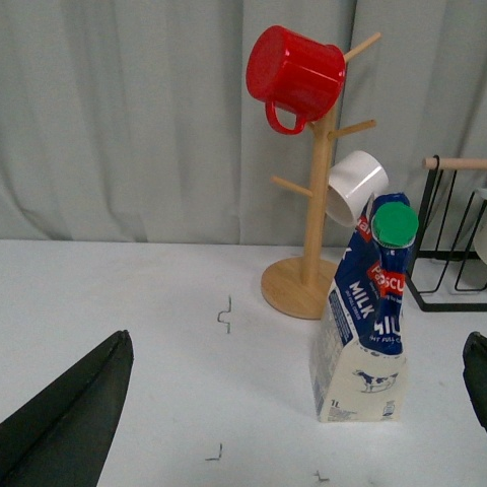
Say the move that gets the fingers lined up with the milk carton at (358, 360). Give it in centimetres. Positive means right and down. 7.3, 16.3
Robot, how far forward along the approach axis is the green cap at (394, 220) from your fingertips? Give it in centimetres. 17.5
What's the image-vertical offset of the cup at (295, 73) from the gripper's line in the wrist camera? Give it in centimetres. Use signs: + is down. -2.6
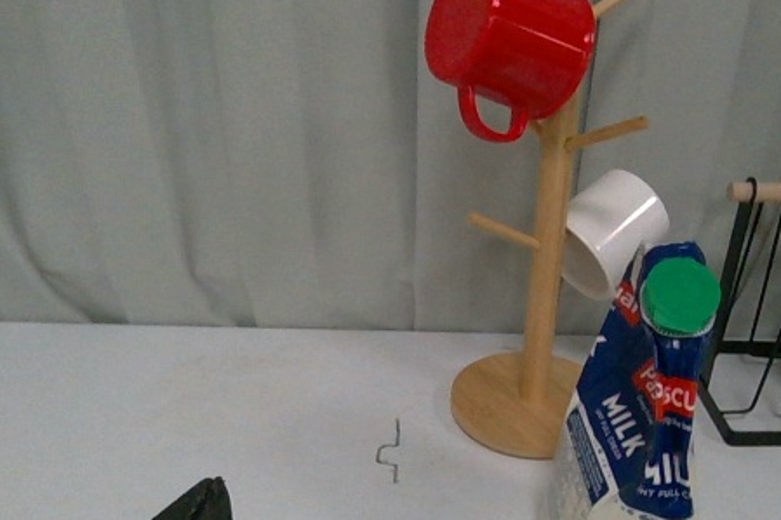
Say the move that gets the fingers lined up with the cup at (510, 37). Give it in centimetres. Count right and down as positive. 2.8, -2.6
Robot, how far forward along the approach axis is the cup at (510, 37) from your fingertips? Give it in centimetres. 30.5
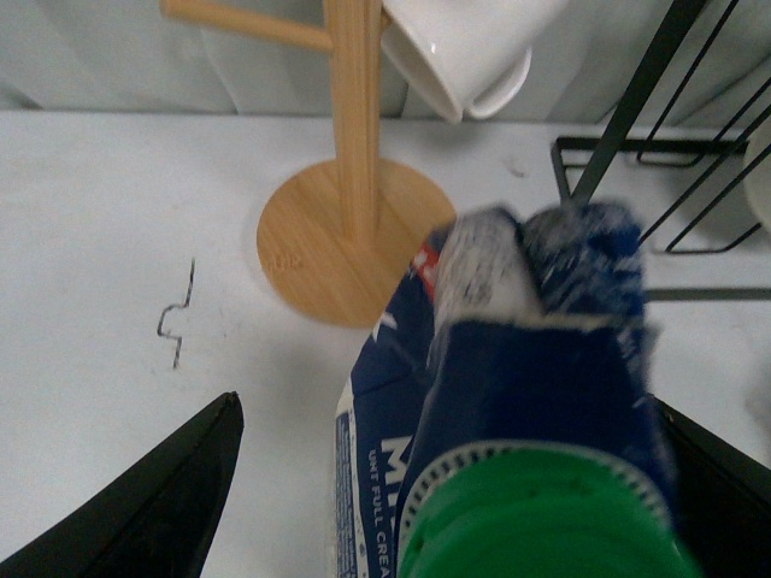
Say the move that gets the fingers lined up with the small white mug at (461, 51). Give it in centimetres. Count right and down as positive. 2.0, -5.9
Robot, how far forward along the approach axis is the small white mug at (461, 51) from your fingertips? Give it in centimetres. 12.8
